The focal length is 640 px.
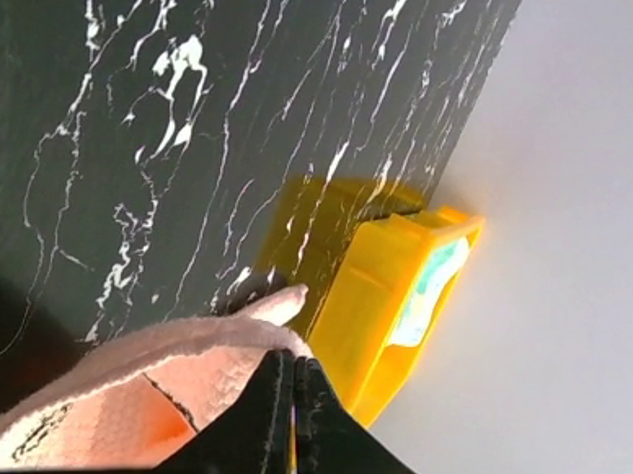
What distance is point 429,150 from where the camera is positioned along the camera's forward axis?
25.07 inches

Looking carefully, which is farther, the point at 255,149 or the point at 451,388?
the point at 451,388

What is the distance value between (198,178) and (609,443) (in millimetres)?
736

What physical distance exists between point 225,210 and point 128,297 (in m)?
0.066

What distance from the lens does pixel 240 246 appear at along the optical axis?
0.325 meters

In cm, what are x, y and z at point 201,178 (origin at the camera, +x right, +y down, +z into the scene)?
(-4.6, -2.3, 25.8)

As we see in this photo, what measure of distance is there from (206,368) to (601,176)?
2.342 ft

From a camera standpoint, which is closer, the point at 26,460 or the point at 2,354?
the point at 26,460

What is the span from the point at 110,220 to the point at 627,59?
713 mm

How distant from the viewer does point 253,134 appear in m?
0.283

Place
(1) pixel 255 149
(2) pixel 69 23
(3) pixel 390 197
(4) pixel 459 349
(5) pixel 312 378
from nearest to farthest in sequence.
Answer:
(5) pixel 312 378, (2) pixel 69 23, (1) pixel 255 149, (3) pixel 390 197, (4) pixel 459 349

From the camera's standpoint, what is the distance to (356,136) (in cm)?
41.1

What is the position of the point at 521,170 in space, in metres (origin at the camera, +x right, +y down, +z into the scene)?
(0.254, -0.082, 0.802)

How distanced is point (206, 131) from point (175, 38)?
47 millimetres

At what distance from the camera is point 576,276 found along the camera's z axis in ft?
2.591

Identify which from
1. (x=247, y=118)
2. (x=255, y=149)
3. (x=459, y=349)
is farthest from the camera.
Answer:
(x=459, y=349)

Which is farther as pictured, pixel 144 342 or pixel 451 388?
pixel 451 388

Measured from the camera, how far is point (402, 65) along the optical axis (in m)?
0.431

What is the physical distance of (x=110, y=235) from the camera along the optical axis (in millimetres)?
219

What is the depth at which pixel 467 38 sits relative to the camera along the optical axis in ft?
1.849

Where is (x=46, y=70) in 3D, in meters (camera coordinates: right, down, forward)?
(-0.069, -0.042, 0.164)

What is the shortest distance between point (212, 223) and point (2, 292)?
0.114 metres

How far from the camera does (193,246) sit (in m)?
0.278
